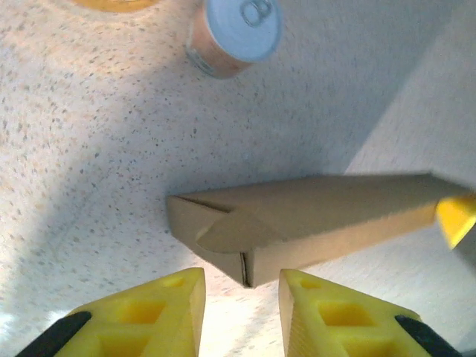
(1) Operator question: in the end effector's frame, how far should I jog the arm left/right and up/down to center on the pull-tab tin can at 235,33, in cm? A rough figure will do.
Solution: 1 cm to the left; 7 cm up.
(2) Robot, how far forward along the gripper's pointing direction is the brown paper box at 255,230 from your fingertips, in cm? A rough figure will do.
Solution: 5 cm.
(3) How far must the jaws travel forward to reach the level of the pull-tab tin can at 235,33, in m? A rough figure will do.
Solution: 0.21 m.
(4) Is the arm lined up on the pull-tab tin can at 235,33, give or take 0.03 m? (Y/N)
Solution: N.
